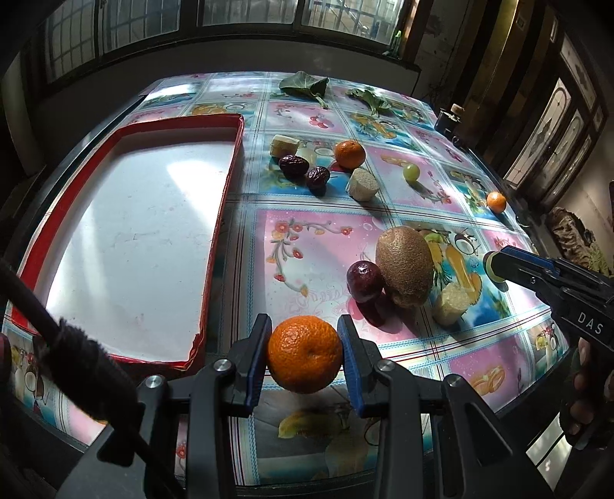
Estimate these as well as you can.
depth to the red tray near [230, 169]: 184 millimeters.
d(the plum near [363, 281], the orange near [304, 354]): 79 millimeters.
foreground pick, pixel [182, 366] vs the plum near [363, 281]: Pixel [182, 366].
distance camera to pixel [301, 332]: 94 millimeters.
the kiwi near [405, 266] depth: 150 millimeters.
